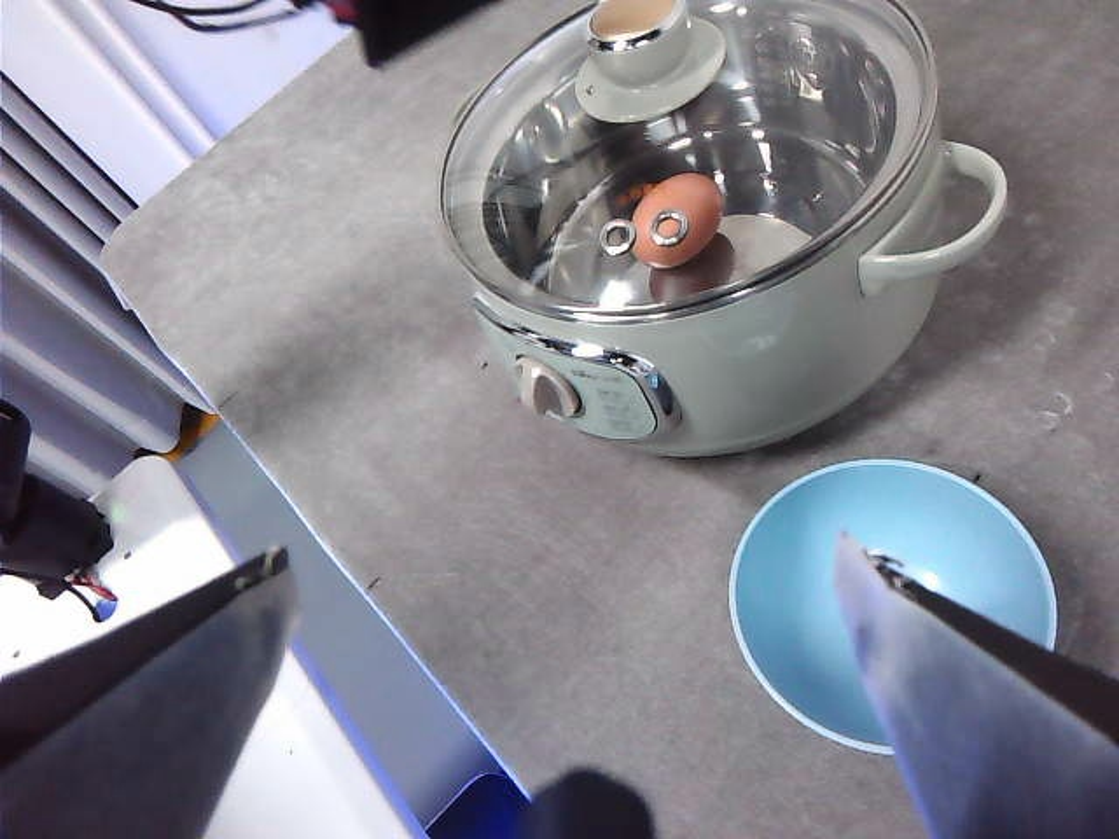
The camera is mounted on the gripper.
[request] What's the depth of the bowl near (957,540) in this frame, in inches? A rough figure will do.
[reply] 13 inches
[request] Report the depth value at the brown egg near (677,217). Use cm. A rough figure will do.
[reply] 41 centimeters
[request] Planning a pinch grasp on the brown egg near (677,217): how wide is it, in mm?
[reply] 45 millimeters
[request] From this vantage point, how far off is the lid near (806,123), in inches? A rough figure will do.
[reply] 17 inches
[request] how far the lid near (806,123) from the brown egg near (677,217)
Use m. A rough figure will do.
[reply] 0.09 meters
